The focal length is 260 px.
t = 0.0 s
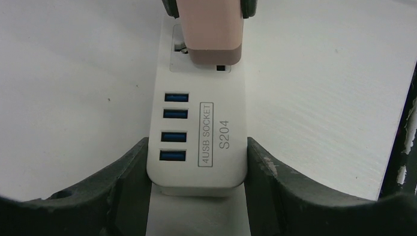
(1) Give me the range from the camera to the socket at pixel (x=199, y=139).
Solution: 127 millimeters.
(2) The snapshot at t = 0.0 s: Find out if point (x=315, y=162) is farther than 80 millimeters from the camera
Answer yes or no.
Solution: Yes.
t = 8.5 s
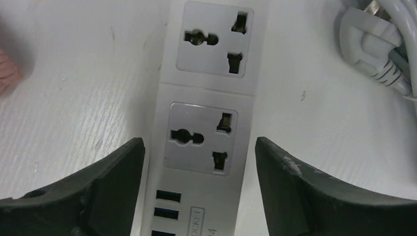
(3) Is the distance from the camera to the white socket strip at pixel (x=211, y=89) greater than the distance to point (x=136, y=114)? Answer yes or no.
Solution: No.
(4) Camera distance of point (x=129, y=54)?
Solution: 152 millimeters.
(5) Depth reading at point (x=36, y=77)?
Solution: 147 millimeters.
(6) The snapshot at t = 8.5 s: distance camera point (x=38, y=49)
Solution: 145 millimeters.
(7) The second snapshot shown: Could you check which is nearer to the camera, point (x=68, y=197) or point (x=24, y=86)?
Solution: Point (x=68, y=197).
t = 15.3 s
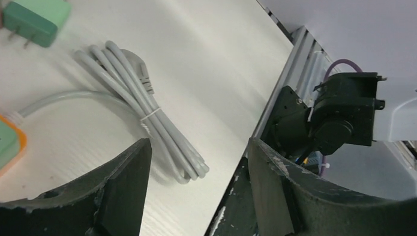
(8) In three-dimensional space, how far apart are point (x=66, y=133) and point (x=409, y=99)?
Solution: 339 millimeters.
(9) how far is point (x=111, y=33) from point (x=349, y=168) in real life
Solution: 488 millimeters.
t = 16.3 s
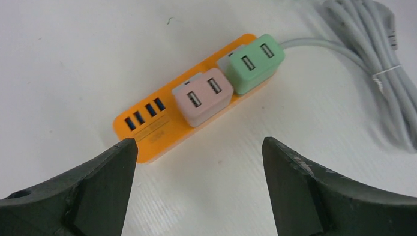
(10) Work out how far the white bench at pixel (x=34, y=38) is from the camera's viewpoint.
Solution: 270 millimeters.
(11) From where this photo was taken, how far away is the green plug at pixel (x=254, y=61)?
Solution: 194 millimeters.
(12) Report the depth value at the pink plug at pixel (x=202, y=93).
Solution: 189 millimeters.
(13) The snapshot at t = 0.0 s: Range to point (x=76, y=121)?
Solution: 165 millimeters.
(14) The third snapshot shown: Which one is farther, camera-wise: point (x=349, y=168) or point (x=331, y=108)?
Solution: Point (x=349, y=168).
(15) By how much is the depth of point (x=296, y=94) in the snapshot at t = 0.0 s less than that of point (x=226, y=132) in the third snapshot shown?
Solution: 181 millimeters.
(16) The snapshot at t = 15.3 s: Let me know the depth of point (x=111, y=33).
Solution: 295 millimeters.
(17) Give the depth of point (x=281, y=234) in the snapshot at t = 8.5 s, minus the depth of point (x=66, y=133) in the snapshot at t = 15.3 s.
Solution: -133 millimeters.
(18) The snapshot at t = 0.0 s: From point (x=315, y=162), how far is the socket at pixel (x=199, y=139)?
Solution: 77 millimeters.
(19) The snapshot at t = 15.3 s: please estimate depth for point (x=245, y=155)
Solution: 364 millimeters.
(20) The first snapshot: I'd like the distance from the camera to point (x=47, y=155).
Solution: 157 millimeters.
